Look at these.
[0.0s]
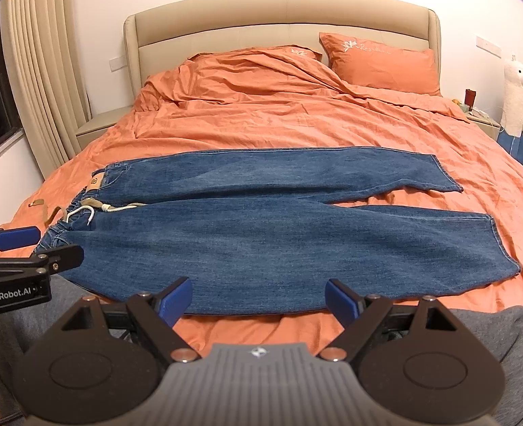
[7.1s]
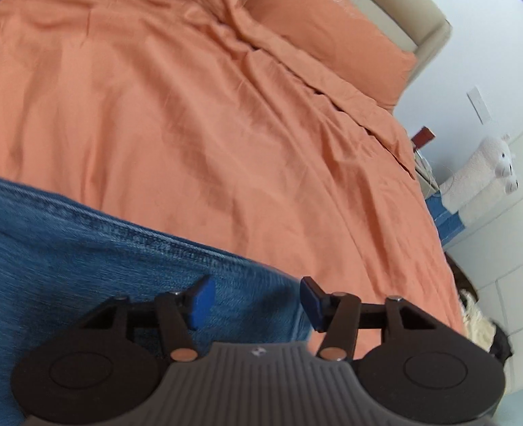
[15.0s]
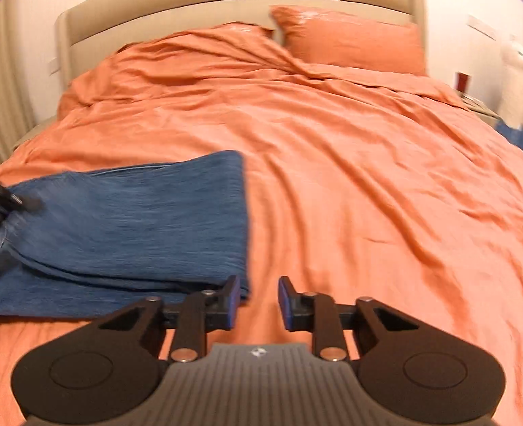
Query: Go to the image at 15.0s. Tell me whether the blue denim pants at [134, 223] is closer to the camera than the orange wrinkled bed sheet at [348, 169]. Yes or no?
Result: Yes
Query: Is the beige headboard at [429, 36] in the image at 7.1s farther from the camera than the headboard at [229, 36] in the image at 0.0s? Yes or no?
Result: No
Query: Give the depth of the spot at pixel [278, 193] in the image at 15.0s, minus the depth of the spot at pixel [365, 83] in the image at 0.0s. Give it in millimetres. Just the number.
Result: -725
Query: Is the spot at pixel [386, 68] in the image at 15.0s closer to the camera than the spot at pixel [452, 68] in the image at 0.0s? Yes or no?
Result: Yes
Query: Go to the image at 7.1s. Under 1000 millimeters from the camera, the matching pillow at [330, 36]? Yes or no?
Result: Yes
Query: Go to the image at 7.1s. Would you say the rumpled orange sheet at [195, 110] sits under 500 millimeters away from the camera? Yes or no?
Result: Yes
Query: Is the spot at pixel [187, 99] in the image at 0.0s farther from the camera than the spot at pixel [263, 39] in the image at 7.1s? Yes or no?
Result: Yes
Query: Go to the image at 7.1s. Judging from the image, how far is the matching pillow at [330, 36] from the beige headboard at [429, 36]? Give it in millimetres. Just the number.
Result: 595
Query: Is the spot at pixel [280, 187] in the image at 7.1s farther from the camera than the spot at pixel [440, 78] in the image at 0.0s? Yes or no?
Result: No
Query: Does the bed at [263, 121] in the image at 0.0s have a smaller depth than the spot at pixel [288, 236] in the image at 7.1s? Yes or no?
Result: No
